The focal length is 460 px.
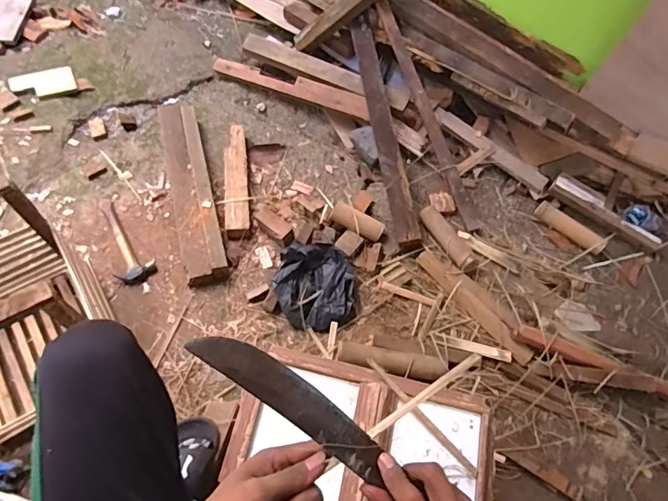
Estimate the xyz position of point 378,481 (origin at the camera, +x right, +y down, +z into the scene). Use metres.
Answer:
(0.036, 0.187, 0.376)

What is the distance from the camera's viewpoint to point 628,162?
1196 millimetres

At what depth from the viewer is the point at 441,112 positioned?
4.519 feet

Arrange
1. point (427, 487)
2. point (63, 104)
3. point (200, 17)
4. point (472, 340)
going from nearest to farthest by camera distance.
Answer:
point (427, 487) < point (472, 340) < point (63, 104) < point (200, 17)

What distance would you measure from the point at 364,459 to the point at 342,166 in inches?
40.40

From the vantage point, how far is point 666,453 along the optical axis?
0.961 metres

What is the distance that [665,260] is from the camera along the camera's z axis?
120.5cm

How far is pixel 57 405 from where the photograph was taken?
1.678 ft

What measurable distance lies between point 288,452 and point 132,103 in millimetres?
1347

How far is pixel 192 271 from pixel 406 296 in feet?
1.673

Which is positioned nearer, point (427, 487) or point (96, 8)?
point (427, 487)

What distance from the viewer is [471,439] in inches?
27.30

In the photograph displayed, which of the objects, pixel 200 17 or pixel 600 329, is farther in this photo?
pixel 200 17

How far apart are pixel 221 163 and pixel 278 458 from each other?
1009 millimetres

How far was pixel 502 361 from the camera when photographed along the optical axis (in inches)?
41.17

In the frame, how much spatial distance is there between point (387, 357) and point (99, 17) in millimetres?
1526

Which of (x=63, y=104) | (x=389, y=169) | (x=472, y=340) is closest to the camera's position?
(x=472, y=340)

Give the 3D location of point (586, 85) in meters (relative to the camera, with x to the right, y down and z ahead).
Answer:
(0.729, -0.477, 1.341)

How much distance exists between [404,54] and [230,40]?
638 millimetres

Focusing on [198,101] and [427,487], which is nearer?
[427,487]

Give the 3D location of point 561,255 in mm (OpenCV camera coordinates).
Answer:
(592, 13, 1206)

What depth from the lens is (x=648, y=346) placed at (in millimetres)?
1088

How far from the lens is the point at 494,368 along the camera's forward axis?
1.042 m
